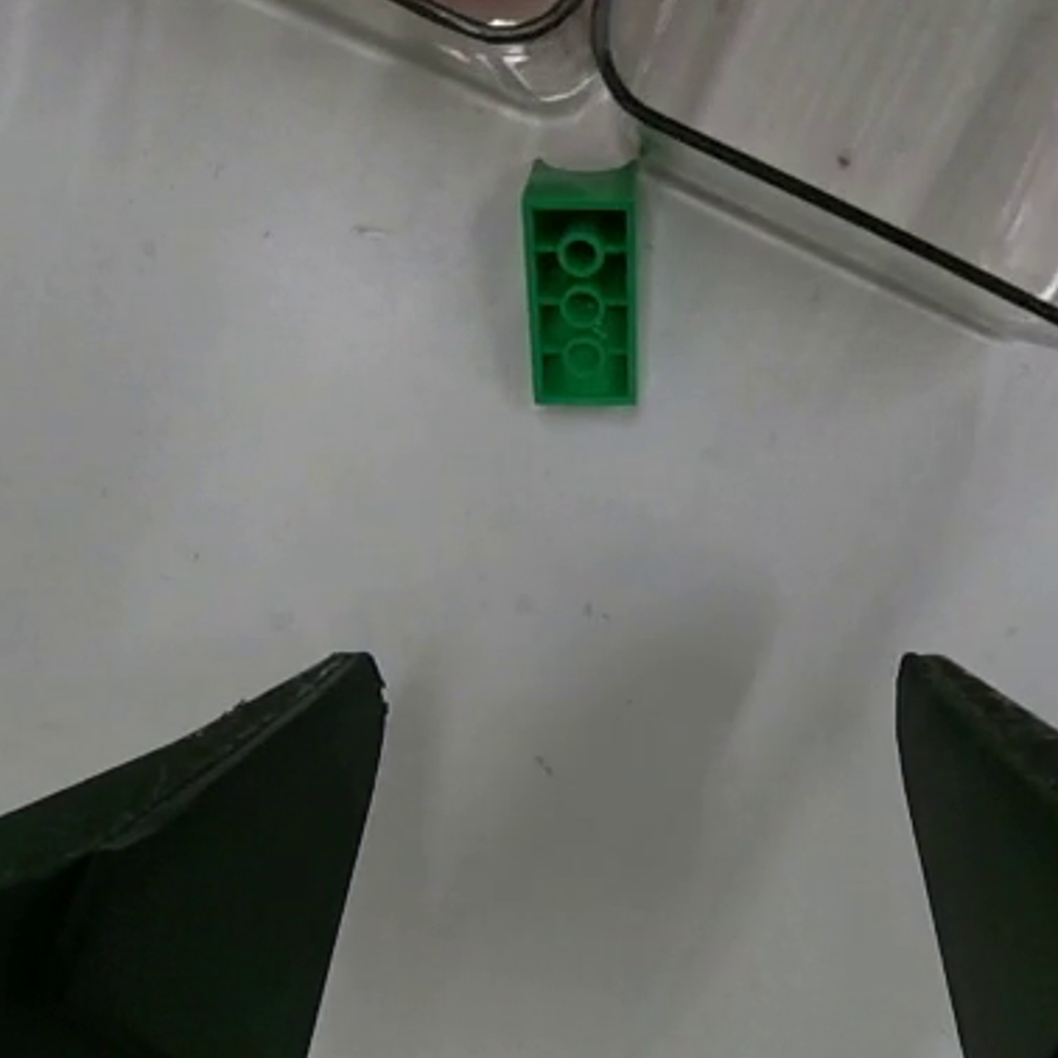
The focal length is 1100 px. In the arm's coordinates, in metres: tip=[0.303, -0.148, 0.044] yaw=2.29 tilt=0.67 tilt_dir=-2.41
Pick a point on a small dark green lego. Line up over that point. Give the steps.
Small dark green lego: pixel (583, 247)
Going straight down, the gripper lands at: (641, 612)
Error right in the picture ≈ -0.007 m
Error up in the picture ≈ 0.058 m
Picture right, in the arm's axes = (cos(yaw), sin(yaw)) = (cos(2.29), sin(2.29)) = (-0.659, 0.752)
Picture up, in the arm's axes = (-sin(yaw), cos(yaw)) = (-0.752, -0.659)
Move = error right × picture right + error up × picture up = -0.007 × (-0.659, 0.752) + 0.058 × (-0.752, -0.659) = (-0.039, -0.043) m
New position = tip + move = (0.303, -0.148) + (-0.039, -0.043) = (0.264, -0.191) m
Distance to move = √((-0.039)² + (-0.043)²) = 0.058 m
Already lined up (within 0.02 m)? 0.058 ≥ 0.02, so no
